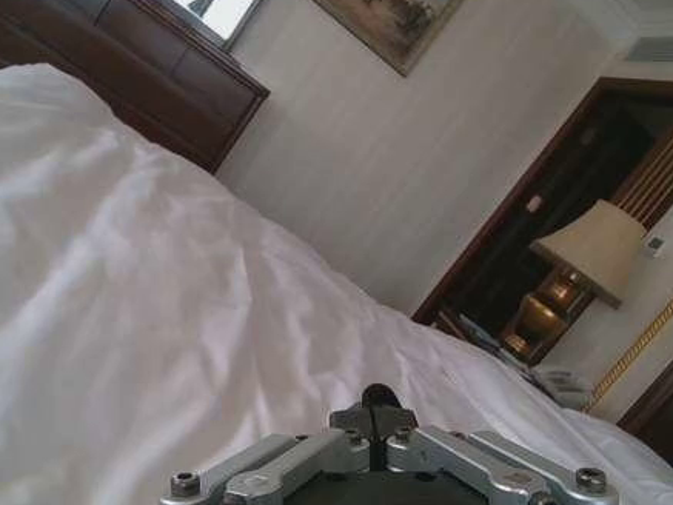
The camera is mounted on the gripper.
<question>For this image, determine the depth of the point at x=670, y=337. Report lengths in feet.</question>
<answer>7.3</answer>
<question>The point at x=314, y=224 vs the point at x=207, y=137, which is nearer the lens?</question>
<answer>point at x=207, y=137</answer>
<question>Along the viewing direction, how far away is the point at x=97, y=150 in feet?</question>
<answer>3.2</answer>
